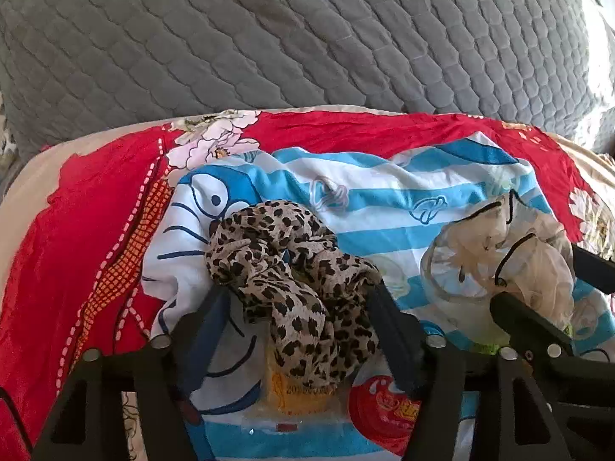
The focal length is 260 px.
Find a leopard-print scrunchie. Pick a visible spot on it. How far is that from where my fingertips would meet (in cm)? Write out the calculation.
Where the fingertips would meet: pixel (301, 288), depth ≈ 13.1 cm
Leopard-print scrunchie: pixel (322, 334), depth ≈ 10.8 cm
Ahead = object depth - fingertip depth = 10.8 - 13.1 = -2.3 cm
Right of the fingertips ≈ 0.9 cm
Down from the fingertips ≈ 1.6 cm
Distance = √(ahead² + right² + down²) = √((-2.3)² + 0.9² + 1.6²) = 2.9 cm
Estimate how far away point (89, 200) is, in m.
0.206
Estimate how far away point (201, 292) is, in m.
0.127
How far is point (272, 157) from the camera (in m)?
0.191
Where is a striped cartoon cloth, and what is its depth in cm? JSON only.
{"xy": [386, 210], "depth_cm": 20.0}
